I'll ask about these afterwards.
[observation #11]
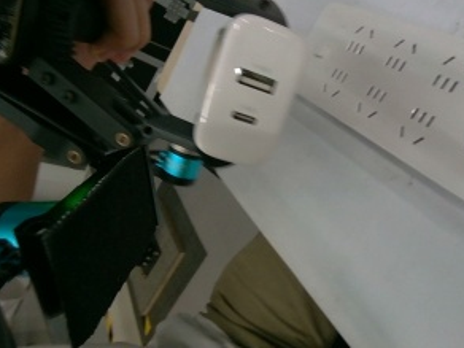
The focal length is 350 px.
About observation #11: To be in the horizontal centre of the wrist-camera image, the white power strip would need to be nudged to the left.
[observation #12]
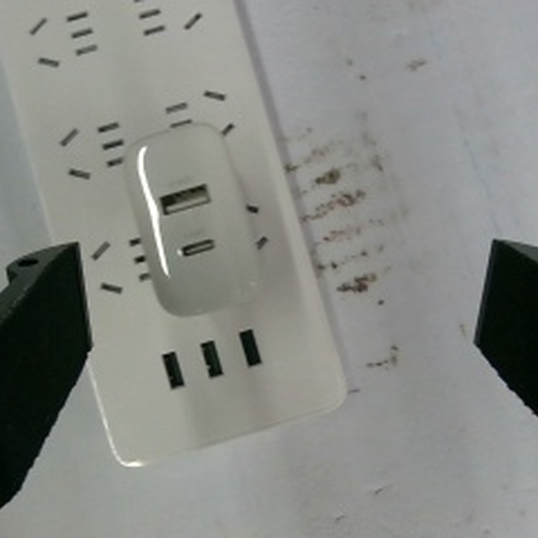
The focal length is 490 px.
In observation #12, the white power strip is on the left.
